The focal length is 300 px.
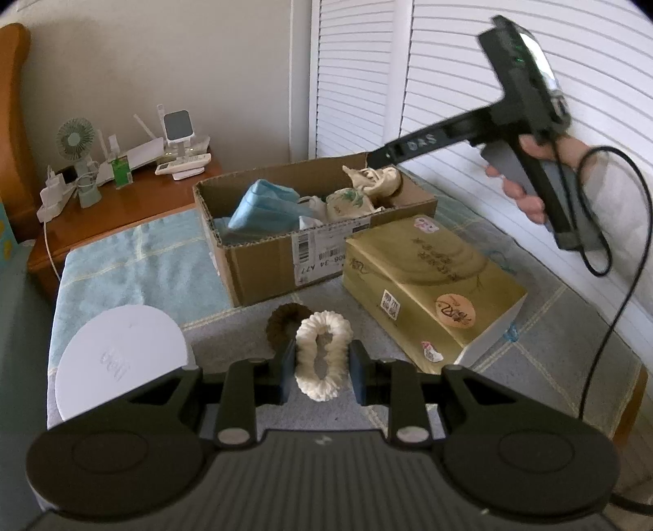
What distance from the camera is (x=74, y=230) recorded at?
461mm

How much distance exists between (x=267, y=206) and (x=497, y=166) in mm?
193

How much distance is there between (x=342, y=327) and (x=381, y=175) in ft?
0.773

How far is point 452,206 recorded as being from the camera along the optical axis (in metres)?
0.406

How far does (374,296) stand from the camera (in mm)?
241

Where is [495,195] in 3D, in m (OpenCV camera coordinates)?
(0.255, -0.117, 0.387)

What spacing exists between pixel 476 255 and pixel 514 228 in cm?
20.6

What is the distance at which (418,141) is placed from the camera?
20.0 cm

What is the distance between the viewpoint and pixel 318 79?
77.8cm

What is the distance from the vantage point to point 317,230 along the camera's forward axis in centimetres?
24.5

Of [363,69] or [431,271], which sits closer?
[431,271]

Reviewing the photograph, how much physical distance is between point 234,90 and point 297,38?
0.835 ft

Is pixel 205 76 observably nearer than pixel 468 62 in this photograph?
No

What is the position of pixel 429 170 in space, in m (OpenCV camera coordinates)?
(0.188, -0.185, 0.494)

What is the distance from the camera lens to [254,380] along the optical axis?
97mm

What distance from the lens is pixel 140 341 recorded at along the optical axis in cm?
15.3

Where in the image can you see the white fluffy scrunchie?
(323,354)
